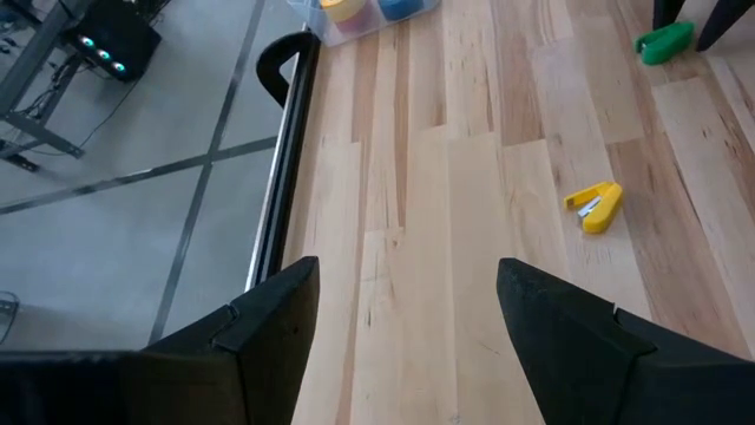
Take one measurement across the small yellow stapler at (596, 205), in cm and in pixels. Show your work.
Real size ≈ 3.3 cm
Edge pixels: (589, 188), (606, 228)
Size in pixels = sqrt((606 - 589)^2 + (228 - 188)^2) = 43 px
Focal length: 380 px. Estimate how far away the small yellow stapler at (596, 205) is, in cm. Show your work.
Depth = focal length * real size / size in pixels = 380 * 3.3 / 43 = 29.2 cm
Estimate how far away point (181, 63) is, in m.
2.801
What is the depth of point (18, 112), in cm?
253.7
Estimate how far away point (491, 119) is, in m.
0.379
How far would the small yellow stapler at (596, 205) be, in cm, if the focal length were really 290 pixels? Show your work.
Depth = focal length * real size / size in pixels = 290 * 3.3 / 43 = 22.3 cm
